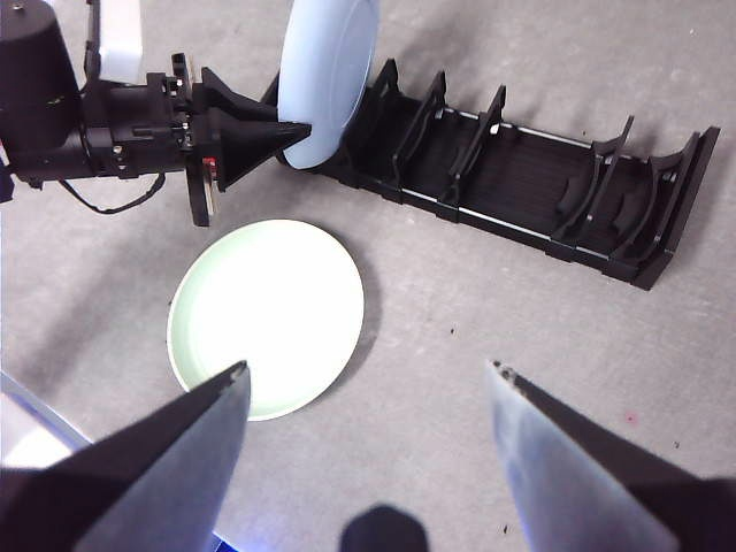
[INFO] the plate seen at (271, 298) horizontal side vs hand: Left
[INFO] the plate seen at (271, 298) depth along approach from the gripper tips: 36.8 cm
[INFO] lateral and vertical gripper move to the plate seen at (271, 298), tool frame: Left: 10.6 cm; down: 14.2 cm
